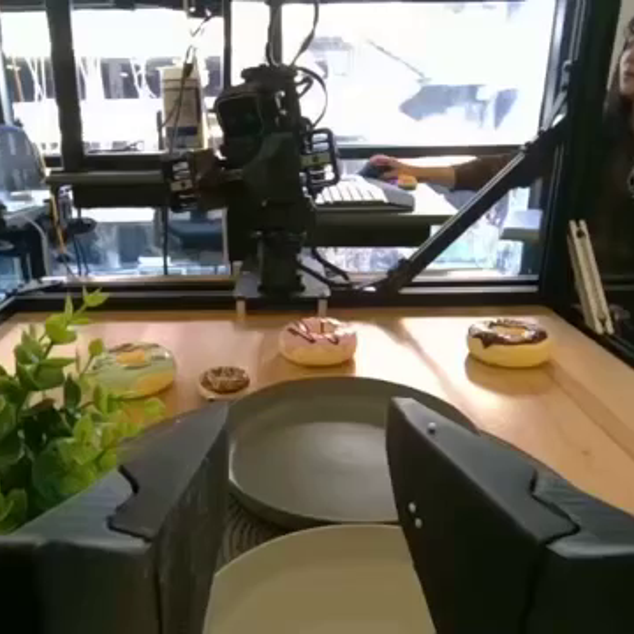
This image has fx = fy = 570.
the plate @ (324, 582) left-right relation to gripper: Right.
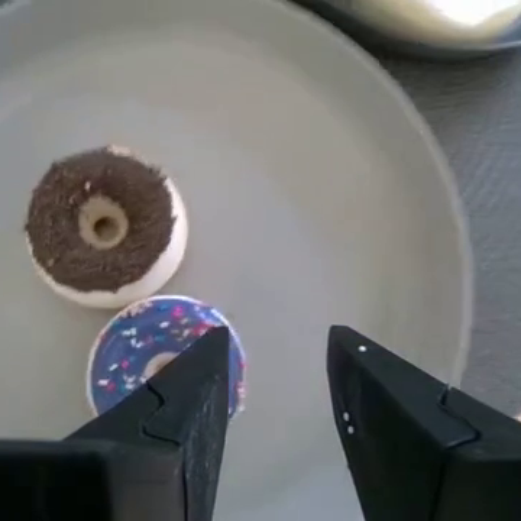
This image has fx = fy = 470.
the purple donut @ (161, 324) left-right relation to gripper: Left.
